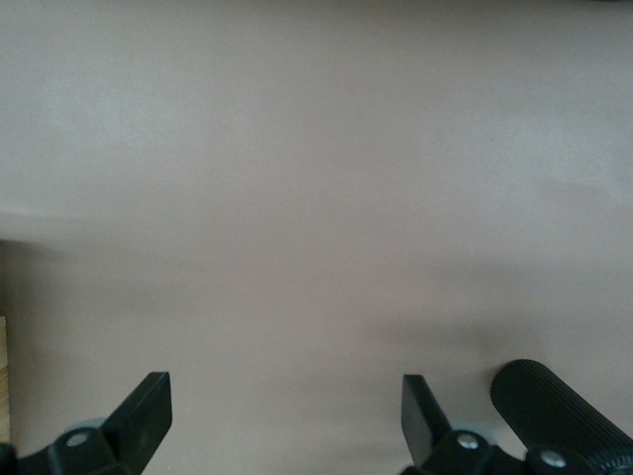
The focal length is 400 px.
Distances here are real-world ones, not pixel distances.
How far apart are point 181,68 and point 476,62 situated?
0.377 metres

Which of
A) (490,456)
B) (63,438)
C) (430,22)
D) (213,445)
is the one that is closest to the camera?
(490,456)

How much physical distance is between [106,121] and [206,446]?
485 mm

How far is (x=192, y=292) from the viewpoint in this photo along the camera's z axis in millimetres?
548

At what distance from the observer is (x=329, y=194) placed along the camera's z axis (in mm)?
529

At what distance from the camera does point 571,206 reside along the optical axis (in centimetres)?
53.3

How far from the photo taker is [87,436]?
0.114 m

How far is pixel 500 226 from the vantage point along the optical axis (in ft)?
1.761

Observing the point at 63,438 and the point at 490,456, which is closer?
the point at 490,456

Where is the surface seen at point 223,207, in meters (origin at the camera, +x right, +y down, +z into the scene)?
(-0.125, -0.040, 0.530)

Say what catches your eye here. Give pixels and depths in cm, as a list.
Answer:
- ribbed black cylinder (558, 411): 44.4 cm

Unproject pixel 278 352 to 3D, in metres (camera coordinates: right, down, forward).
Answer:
(-0.054, 0.164, 0.564)

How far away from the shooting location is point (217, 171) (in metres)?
0.523

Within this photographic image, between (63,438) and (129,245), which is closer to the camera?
(63,438)

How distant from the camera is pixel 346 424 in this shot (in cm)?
58.2

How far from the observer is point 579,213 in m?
0.535

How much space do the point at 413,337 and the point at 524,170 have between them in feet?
0.899

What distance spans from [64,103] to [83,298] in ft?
0.862
